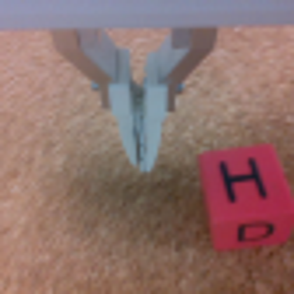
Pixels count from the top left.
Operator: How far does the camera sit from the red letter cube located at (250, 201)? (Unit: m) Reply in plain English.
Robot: The red letter cube located at (250, 201) has a depth from the camera of 0.156 meters.
